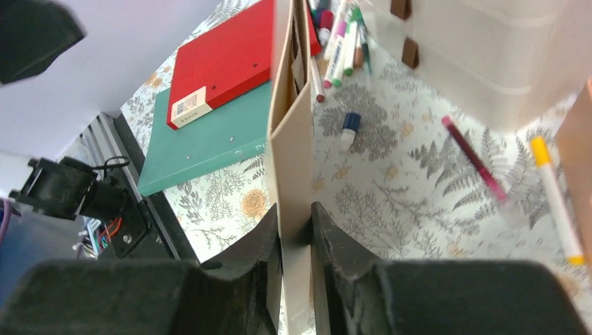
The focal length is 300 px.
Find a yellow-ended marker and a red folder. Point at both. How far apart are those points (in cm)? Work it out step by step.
Yellow-ended marker: pixel (568, 235), depth ≈ 25.9 cm
Red folder: pixel (223, 64), depth ≈ 54.2 cm
Gap in the image plane ≈ 44.6 cm
Depth gap = 54.2 − 25.9 = 28.3 cm
Total distance = √(gap in the image plane² + depth gap²) = √(44.6² + 28.3²) = 52.8 cm
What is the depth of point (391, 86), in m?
0.406
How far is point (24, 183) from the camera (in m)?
0.406
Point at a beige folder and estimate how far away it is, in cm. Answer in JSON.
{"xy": [292, 38], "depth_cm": 10.3}
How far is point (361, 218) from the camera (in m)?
0.354
